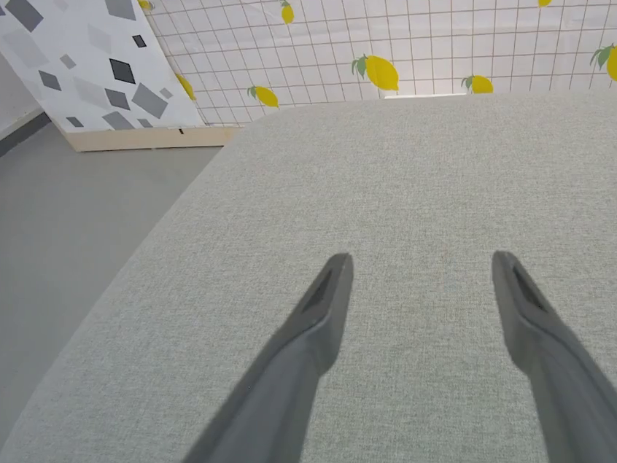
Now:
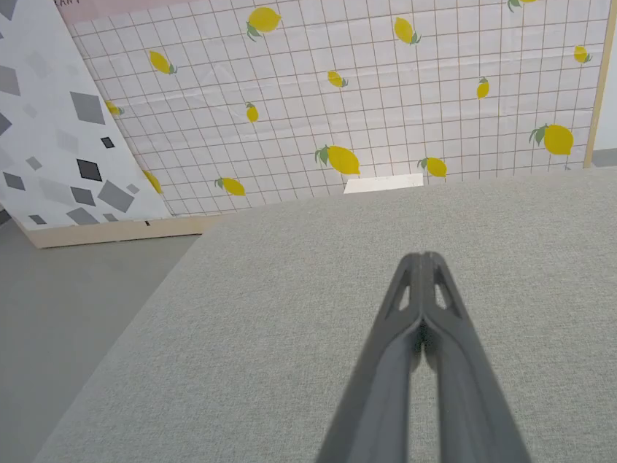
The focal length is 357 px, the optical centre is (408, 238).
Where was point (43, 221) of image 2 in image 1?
[80, 124]
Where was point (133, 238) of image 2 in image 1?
[167, 146]
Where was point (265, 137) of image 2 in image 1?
[300, 42]
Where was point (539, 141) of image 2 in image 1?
[601, 63]
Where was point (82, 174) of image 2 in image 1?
[116, 75]
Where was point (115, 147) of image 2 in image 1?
[147, 47]
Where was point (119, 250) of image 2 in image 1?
[154, 158]
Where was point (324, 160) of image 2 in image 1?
[362, 71]
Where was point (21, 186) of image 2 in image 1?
[57, 86]
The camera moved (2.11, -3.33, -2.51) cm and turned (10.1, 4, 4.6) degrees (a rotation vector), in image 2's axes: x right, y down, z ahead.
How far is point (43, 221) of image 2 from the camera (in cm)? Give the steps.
In image 1: (80, 124)
Lens distortion: too large to triangulate
Estimated depth ≈ 113.5 cm
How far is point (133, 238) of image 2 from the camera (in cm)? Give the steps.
In image 1: (167, 146)
Lens distortion: small
Corrected for the turn = (167, 146) rotated by (-10.1, -4, -4.6) degrees = (131, 229)
Disparity in y = 229 − 238 = -9 px, too small to triangulate
Estimated depth ≈ 117.4 cm
